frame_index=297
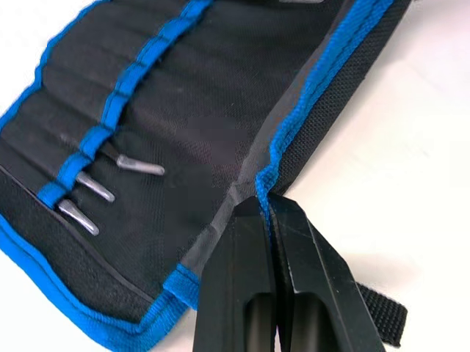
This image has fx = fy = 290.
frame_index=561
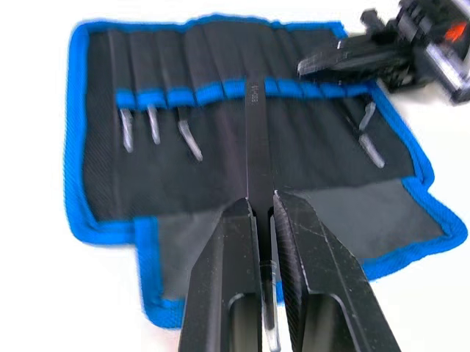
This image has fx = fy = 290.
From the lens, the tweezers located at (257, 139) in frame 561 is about 12.0 cm away.
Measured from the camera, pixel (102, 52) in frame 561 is 20.6 cm away.
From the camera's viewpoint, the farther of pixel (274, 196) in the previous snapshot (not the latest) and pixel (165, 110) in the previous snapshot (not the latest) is pixel (165, 110) in the previous snapshot (not the latest).
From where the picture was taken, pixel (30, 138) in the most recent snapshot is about 16.8 cm away.
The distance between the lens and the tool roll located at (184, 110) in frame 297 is 14.3 cm.
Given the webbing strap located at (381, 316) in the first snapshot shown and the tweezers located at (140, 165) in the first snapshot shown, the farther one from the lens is the tweezers.
